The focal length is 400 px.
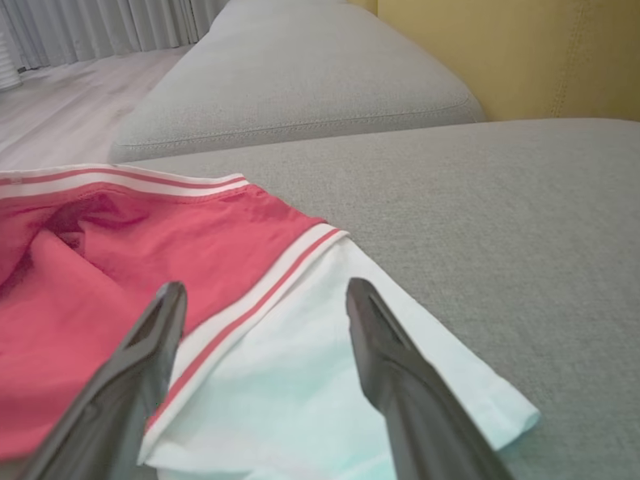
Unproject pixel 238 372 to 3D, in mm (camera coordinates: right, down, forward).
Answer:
(-33, 54, 158)

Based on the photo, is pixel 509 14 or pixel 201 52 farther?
pixel 201 52

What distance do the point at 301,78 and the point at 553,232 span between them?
0.481 m

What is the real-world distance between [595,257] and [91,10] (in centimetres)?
396.9

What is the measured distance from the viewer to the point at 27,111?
2.099 m

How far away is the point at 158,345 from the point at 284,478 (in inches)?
3.04

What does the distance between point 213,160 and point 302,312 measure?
0.731 feet

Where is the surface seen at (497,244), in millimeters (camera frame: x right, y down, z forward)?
(96, 3, 236)

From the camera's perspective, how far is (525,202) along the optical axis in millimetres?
271

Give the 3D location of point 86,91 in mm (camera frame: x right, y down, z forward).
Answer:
(-1433, -922, 2319)

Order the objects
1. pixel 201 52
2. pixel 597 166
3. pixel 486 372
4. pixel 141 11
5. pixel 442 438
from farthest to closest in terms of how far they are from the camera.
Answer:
1. pixel 141 11
2. pixel 201 52
3. pixel 597 166
4. pixel 486 372
5. pixel 442 438

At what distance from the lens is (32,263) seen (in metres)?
0.211

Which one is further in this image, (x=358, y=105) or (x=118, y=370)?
(x=358, y=105)

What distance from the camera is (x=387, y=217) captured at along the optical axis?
0.260m

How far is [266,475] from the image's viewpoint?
0.425ft

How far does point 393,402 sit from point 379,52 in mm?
759

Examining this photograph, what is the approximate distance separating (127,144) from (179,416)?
52.4 centimetres

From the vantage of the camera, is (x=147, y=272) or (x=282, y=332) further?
(x=147, y=272)

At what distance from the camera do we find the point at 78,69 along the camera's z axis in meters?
3.012

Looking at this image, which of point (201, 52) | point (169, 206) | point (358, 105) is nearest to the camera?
point (169, 206)

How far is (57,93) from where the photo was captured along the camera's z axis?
236.5cm

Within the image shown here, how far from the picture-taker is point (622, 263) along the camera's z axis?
0.731 ft

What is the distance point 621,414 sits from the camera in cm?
15.7
